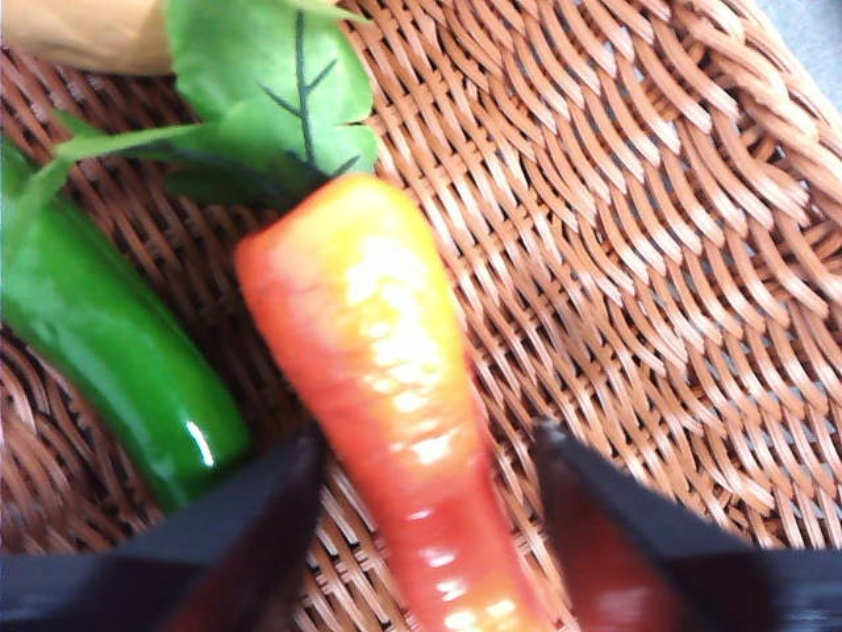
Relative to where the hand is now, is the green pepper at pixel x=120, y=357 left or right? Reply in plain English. left
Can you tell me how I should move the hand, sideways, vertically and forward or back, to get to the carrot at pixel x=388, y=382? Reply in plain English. Go 8 mm left, 18 mm up and 9 mm back.
